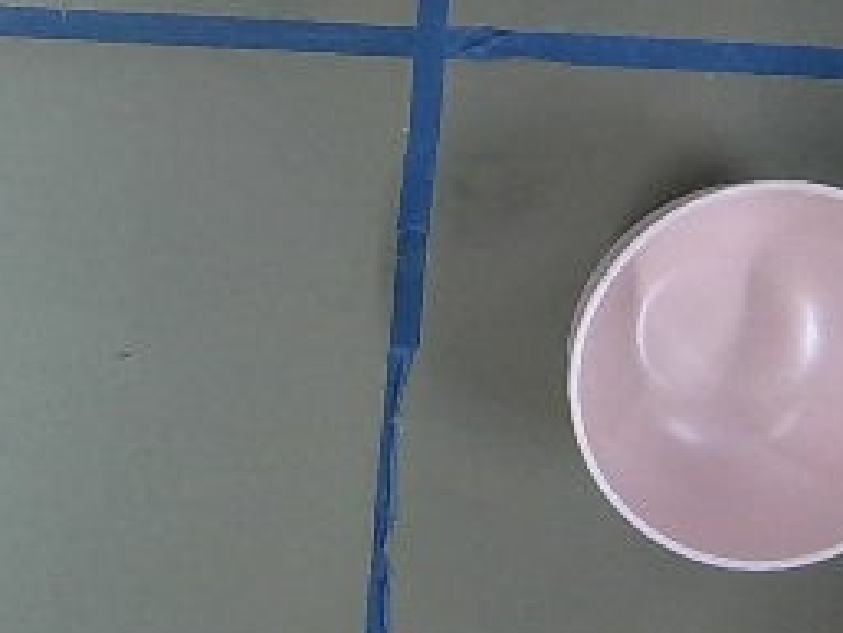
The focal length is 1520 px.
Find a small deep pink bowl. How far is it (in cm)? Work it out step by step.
Position in the image: (772, 375)
Opposite edges: (770, 182), (770, 569)
Span in the image = 569 − 182 = 387 px
Real span ≈ 11.9 cm
Distance = focal length × real span ÷ span in the image = 1520 × 11.9 ÷ 387 = 46.7 cm
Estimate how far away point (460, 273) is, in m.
0.50
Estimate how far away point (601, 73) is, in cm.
48.6
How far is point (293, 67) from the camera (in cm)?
48.4
